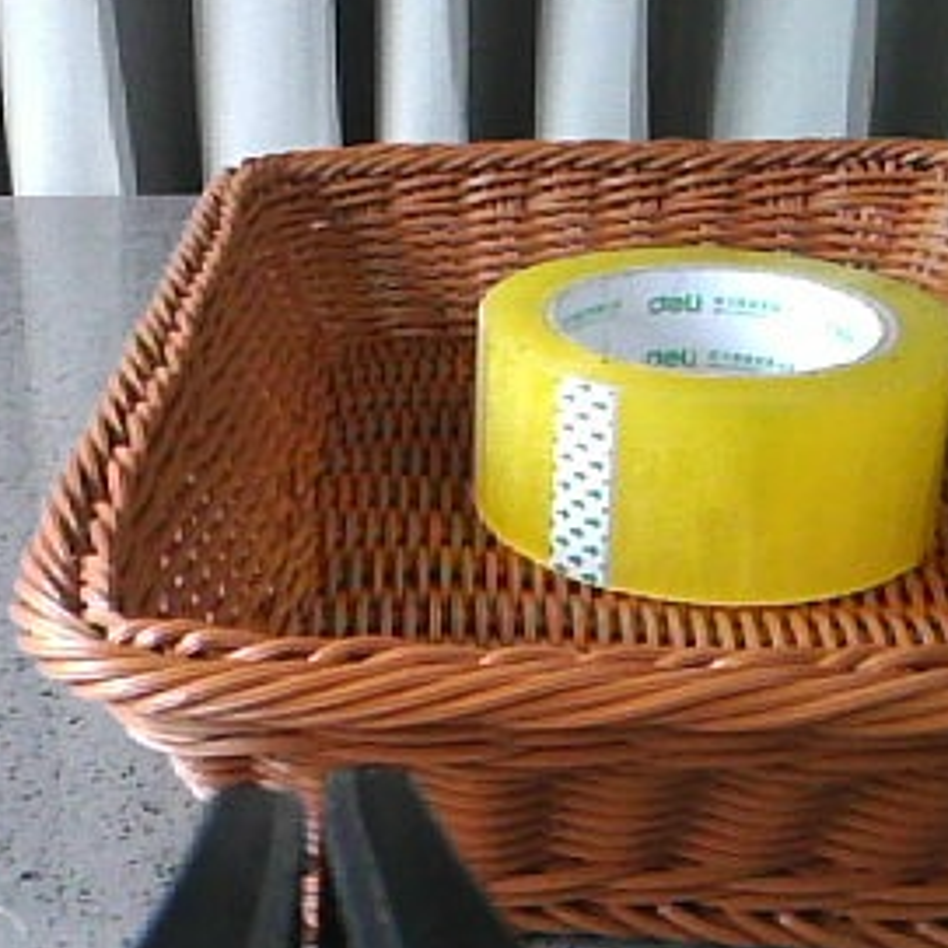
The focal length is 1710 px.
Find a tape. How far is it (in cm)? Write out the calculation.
Location: (715, 425)
Edges: (476, 415), (944, 436)
Apparent size = √((944 − 476)² + (436 − 415)²) = 468 px
True size ≈ 10.7 cm
Distance from the camera = focal length × true size / apparent size = 1710 × 10.7 / 468 = 39.1 cm
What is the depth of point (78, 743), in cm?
35.6
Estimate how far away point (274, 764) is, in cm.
26.8
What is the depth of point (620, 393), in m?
0.372
